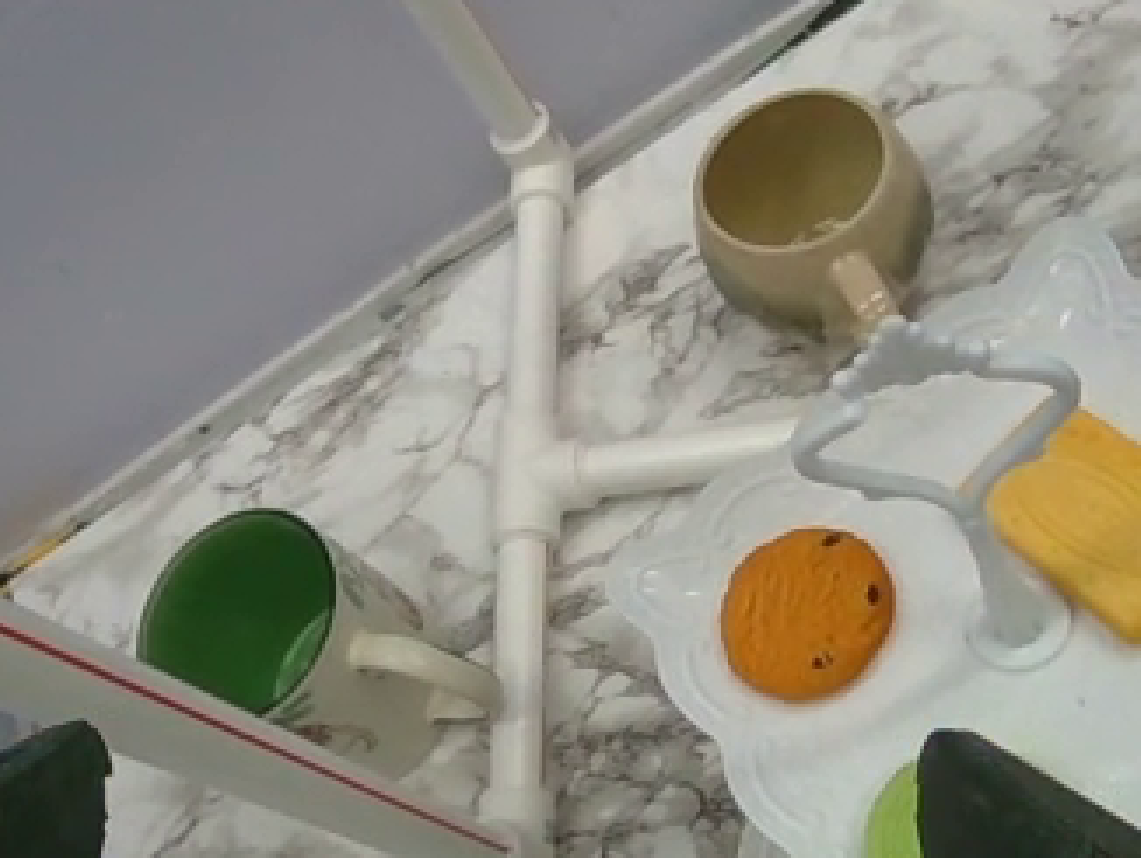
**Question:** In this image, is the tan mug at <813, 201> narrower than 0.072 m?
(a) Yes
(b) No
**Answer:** b

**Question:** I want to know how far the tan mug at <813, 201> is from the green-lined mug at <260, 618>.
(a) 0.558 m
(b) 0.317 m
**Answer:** b

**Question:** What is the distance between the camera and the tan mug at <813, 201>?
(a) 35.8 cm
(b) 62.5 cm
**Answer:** b

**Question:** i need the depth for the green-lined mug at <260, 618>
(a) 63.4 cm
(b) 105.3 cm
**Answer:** a

